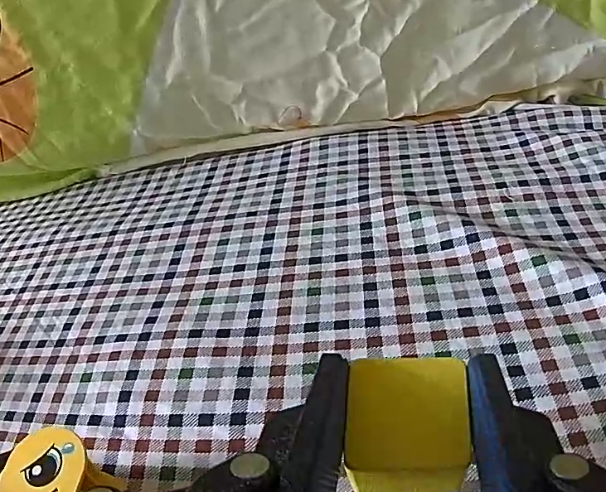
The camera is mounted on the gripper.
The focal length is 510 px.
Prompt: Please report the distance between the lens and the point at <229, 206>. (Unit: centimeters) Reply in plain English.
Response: The z-distance from the camera to the point at <229, 206> is 31.8 cm.

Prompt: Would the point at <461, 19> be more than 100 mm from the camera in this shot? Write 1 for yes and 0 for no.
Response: 1

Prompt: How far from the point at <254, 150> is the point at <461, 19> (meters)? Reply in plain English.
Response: The vector from the point at <461, 19> to the point at <254, 150> has a length of 0.179 m.

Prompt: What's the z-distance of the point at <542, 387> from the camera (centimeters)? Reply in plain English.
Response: Looking through the camera, the point at <542, 387> is about 16.9 cm away.

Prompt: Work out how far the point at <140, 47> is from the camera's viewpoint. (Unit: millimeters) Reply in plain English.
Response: The camera sees the point at <140, 47> at a depth of 318 mm.

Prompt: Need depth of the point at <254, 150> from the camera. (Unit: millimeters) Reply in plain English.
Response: Along the camera's viewing axis, the point at <254, 150> is 381 mm out.

